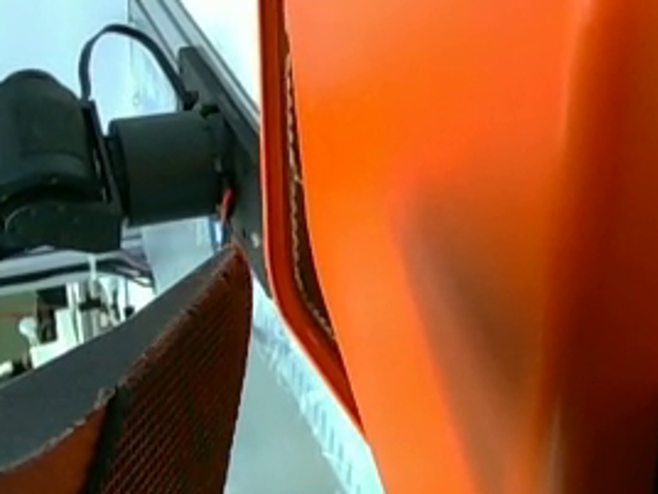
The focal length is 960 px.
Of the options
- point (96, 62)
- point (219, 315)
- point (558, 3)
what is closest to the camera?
point (558, 3)

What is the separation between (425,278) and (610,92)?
0.064 metres

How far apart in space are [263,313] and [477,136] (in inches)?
18.46

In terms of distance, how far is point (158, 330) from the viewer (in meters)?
0.108

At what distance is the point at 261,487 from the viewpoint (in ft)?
2.101

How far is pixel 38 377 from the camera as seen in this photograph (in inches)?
3.74

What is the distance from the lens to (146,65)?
0.780 meters

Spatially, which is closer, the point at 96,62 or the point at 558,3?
the point at 558,3

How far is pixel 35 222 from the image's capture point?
1.657ft

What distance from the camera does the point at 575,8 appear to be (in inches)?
2.83

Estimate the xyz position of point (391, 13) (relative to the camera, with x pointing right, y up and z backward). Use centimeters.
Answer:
(0.9, 3.2, -13.0)

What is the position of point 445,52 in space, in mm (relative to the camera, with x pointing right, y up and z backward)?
(13, 22, -108)

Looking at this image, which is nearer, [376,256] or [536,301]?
[536,301]

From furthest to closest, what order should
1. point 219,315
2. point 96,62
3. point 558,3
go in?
point 96,62 > point 219,315 > point 558,3

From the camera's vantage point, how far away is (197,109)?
0.578 meters

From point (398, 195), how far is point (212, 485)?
0.050m

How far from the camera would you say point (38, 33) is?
815 millimetres

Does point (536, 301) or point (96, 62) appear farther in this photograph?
point (96, 62)

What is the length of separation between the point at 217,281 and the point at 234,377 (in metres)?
0.015

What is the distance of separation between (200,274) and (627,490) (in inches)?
2.39

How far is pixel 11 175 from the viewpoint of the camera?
0.488m

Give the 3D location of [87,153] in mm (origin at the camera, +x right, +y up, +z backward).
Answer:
(-125, 50, -516)
